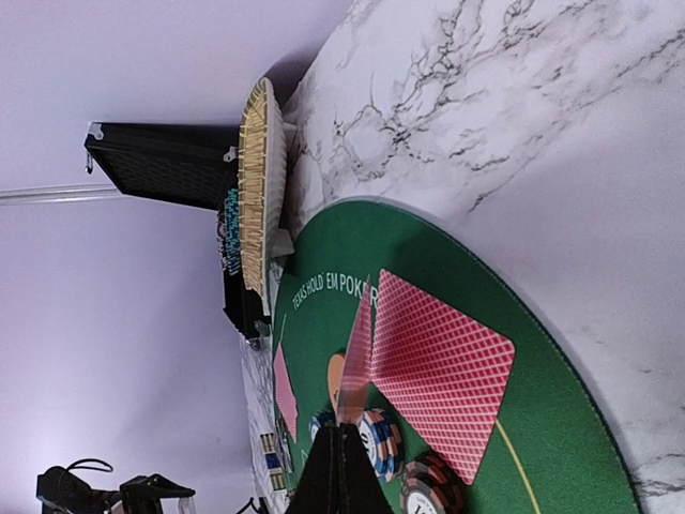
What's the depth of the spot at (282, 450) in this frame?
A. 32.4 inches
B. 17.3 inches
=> B
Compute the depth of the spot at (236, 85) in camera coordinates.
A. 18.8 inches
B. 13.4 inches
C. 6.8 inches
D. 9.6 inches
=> B
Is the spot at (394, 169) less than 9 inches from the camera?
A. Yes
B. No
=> A
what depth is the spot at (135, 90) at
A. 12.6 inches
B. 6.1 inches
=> A
